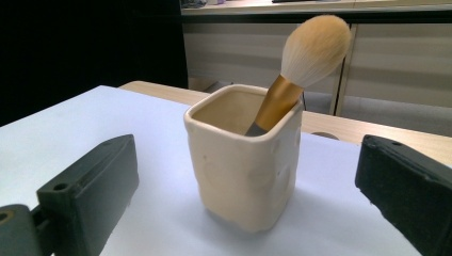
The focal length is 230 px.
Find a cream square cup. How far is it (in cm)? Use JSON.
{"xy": [243, 165], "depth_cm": 16.5}
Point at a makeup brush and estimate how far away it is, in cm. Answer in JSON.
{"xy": [316, 47], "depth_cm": 15.2}
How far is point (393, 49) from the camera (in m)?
1.117
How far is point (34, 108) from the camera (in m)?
1.096
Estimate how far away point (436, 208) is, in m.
0.060
